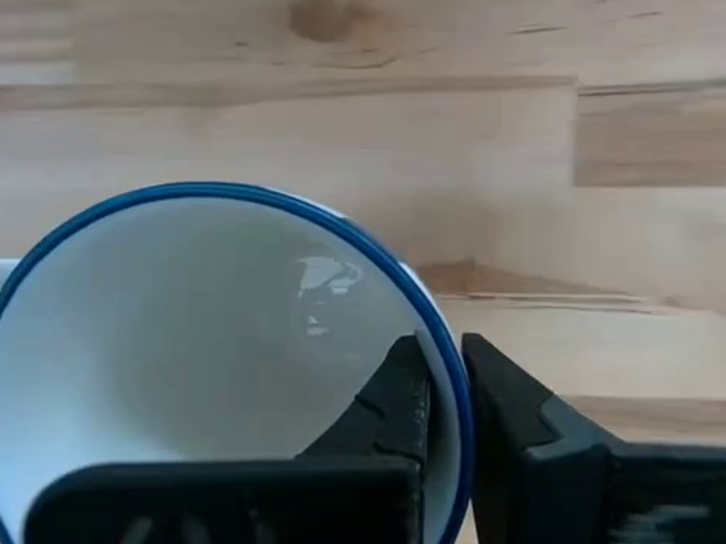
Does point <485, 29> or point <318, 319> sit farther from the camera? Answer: Point <485, 29>
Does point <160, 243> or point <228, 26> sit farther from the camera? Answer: Point <228, 26>
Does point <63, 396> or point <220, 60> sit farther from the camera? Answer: Point <220, 60>
